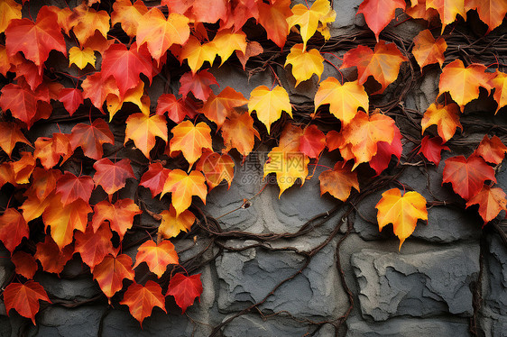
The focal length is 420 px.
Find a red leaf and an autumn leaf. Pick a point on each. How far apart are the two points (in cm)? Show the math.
Red leaf: pixel (185, 289), depth ≈ 69.0 cm
Autumn leaf: pixel (375, 63), depth ≈ 67.4 cm
Gap across the image ≈ 48.5 cm
Depth gap = 69.0 - 67.4 = 1.6 cm
Straight-line distance = sqrt(gap across the image^2 + depth gap^2) = sqrt(48.5^2 + 1.6^2) = 48.5 cm
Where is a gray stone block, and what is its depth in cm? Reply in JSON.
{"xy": [416, 282], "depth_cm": 70.1}
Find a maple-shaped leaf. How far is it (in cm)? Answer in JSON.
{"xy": [288, 159], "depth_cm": 70.2}
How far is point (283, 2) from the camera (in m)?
0.67
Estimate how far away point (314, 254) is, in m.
0.71
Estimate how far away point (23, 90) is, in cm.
69.1
